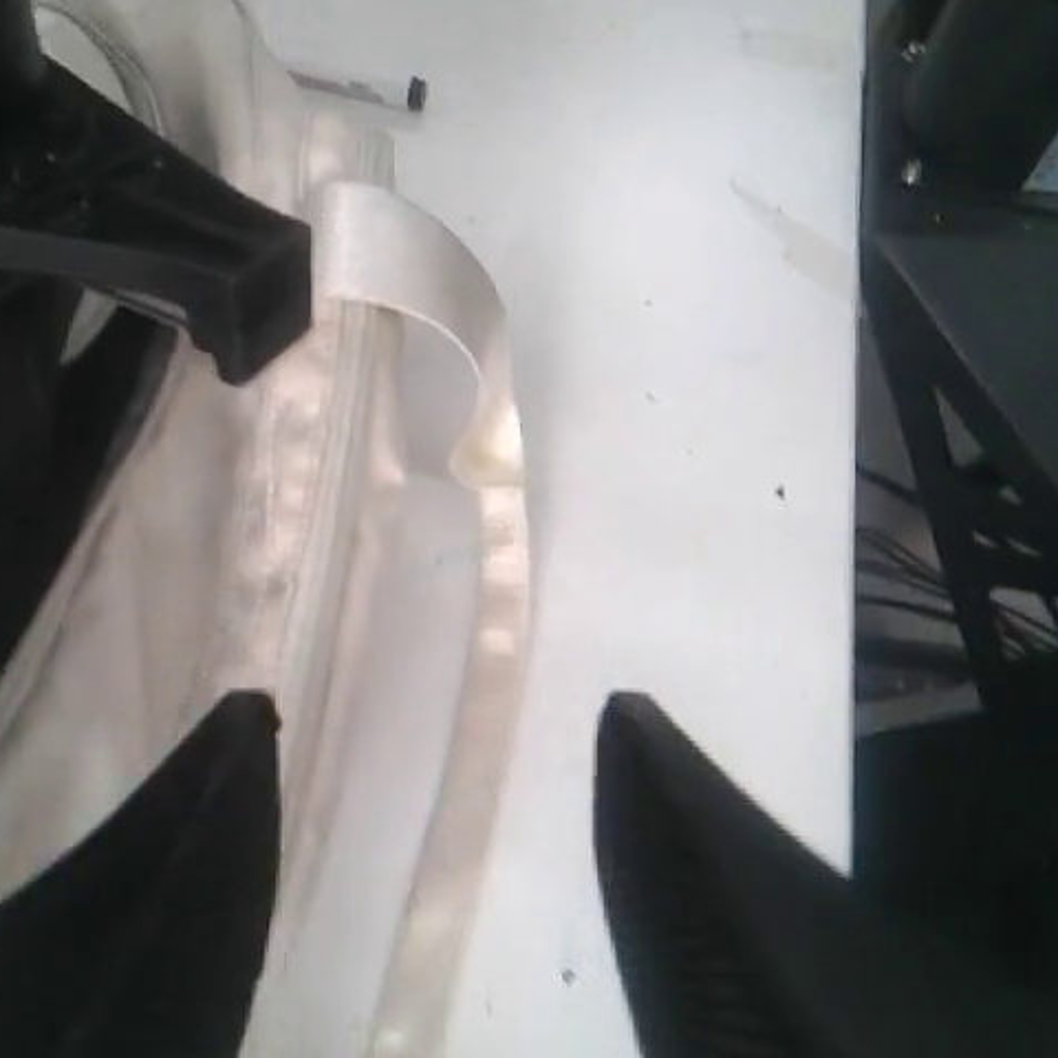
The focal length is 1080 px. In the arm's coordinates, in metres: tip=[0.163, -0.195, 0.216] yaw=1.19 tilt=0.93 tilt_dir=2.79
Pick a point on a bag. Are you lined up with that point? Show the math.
Bag: at (265, 611)
Spot straight below the gripper: (452, 1013)
Gap right in the picture ≈ -0.041 m
Gap up in the picture ≈ 0.071 m
Picture right, in the arm's axes = (cos(yaw), sin(yaw)) = (cos(1.19), sin(1.19)) = (0.372, 0.928)
Picture up, in the arm's axes = (-sin(yaw), cos(yaw)) = (-0.928, 0.372)
Move = gap right × picture right + gap up × picture up = -0.041 × (0.372, 0.928) + 0.071 × (-0.928, 0.372) = (-0.081, -0.012) m
Goal = tip + move = (0.163, -0.195) + (-0.081, -0.012) = (0.082, -0.207) m
Length of the move = √((-0.081)² + (-0.012)²) = 0.082 m
Lined up (within 0.02 m)? 0.082 ≥ 0.02, so no
